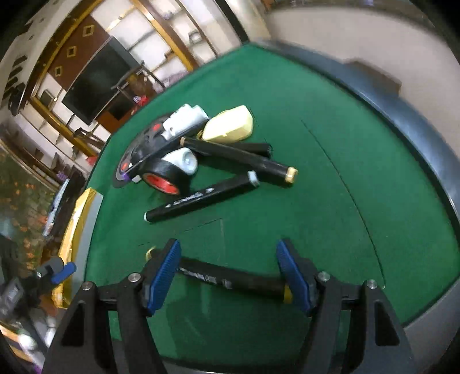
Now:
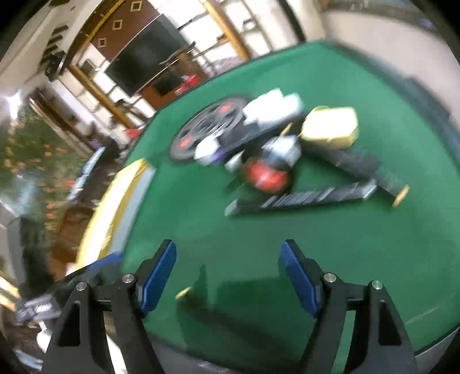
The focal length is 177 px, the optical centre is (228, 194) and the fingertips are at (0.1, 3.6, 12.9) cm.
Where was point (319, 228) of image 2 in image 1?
[212, 220]
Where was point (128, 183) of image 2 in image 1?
[81, 209]
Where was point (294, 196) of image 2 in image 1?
[191, 195]
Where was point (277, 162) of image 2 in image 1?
[167, 168]
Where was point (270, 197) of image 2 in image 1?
[173, 201]
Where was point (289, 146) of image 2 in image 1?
[184, 151]
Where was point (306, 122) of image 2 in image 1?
[208, 127]
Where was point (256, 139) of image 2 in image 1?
[158, 151]
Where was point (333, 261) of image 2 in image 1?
[224, 250]
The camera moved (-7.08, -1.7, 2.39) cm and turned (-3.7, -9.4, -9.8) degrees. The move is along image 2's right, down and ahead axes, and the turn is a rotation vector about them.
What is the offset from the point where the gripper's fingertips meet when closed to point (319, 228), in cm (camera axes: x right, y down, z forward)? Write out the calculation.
In image 1: (212, 220)
Lens distortion: too large to triangulate
Depth by eye ≈ 14.5 cm
Right of the camera ≈ 8.3 cm
Down from the camera ≈ 3.1 cm
Offset = (right, down, depth) − fingertips = (8.3, 3.1, 14.5) − (0.1, 3.6, 12.9) = (8.2, -0.5, 1.6) cm
Would closing now pinch that exact spot? no
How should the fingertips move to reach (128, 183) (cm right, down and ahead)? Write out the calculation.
In image 1: (81, 209)
Lens distortion: too large to triangulate
Depth by eye ≈ 30.0 cm
Right of the camera ≈ -19.3 cm
Down from the camera ≈ -2.0 cm
Offset = (right, down, depth) − fingertips = (-19.3, -2.0, 30.0) − (0.1, 3.6, 12.9) = (-19.4, -5.6, 17.1) cm
Would closing now pinch that exact spot? no
